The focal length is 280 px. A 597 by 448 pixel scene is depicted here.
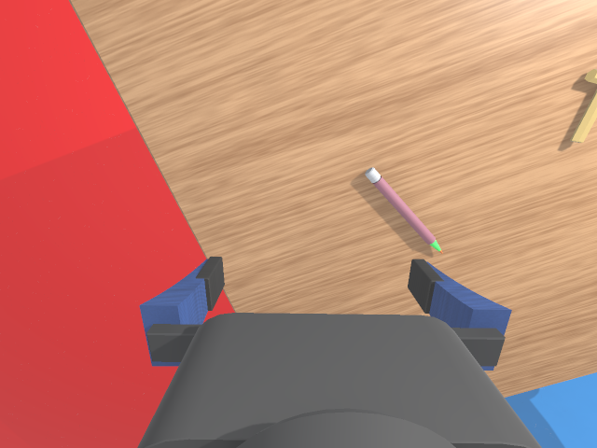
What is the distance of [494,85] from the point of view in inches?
8.18

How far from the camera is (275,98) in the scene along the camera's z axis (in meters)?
0.204

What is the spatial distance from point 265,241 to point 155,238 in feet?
3.191

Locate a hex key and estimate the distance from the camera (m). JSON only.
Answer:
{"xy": [588, 114], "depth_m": 0.214}

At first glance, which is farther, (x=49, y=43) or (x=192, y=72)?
(x=49, y=43)

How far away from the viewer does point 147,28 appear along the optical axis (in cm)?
18.5

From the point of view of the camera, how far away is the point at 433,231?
24.9 cm

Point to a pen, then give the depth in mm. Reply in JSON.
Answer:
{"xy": [401, 207], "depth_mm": 230}

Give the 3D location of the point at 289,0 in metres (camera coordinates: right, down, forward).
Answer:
(-0.006, -0.146, 0.183)

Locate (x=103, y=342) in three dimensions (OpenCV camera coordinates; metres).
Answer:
(-0.861, 0.520, 1.232)

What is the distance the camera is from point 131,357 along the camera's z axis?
4.167 feet

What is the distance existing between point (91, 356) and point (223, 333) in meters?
1.580

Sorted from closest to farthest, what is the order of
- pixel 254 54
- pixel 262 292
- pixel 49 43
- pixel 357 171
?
pixel 254 54, pixel 357 171, pixel 262 292, pixel 49 43

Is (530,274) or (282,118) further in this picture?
(530,274)

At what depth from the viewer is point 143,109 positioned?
0.203m

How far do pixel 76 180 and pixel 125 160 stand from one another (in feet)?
0.633

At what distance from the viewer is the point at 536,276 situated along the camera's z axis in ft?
0.893

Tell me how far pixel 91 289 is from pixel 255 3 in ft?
4.317

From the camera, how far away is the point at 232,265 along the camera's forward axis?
25.2cm
